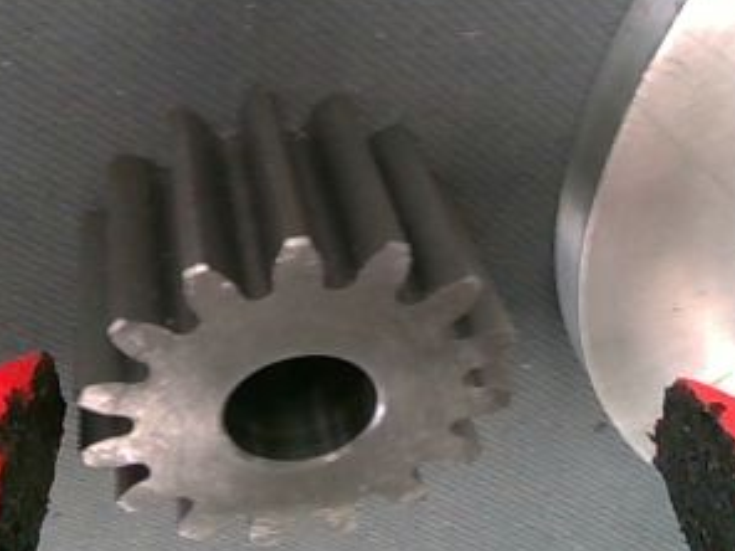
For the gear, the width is 3.9 centimeters.
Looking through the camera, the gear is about 8.4 centimeters away.
